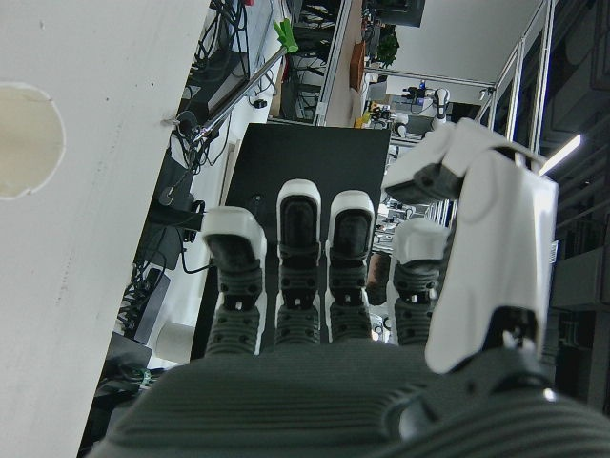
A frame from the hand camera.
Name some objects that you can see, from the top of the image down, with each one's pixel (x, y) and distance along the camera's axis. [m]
1. green plastic clamp: [284, 31], 1.278 m
2. black panel: [337, 160], 0.900 m
3. white paper roll: [173, 341], 0.952 m

